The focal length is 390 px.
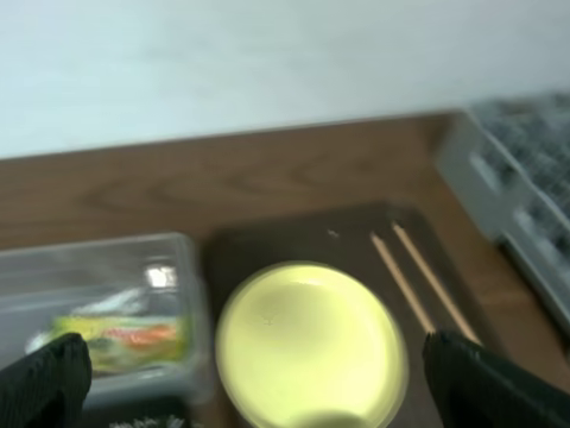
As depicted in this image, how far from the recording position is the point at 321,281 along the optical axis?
1.479ft

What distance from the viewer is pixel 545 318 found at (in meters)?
0.47

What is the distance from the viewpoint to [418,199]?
558 millimetres

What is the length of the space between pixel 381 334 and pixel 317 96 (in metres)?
0.35

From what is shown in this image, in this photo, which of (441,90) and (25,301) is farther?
(441,90)

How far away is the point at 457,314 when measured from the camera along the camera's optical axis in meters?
0.45

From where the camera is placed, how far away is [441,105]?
0.67 m

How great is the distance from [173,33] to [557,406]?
49.6 centimetres

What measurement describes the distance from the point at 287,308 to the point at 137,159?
12.17 inches

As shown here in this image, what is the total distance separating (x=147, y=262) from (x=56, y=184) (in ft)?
0.74

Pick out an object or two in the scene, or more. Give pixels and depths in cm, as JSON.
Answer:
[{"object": "plate", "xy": [309, 345], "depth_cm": 41.1}, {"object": "snack wrapper", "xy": [119, 337], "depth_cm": 36.8}]

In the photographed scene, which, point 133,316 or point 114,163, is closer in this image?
point 133,316

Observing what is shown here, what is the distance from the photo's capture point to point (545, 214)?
441 millimetres

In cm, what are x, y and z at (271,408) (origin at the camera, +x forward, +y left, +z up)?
(36.9, 1.4, -18.7)

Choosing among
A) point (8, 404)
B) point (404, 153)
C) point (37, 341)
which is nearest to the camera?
point (8, 404)

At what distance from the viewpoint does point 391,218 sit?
1.723ft

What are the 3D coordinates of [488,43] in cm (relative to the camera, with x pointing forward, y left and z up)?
(59.2, -30.0, 25.2)

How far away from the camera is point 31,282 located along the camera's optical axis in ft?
1.23
